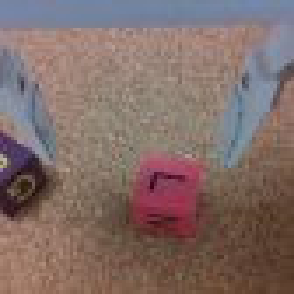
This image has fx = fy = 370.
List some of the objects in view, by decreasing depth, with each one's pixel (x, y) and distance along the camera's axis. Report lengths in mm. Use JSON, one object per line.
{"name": "purple letter cube", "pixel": [22, 176], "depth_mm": 227}
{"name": "red letter cube", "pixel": [166, 194], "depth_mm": 205}

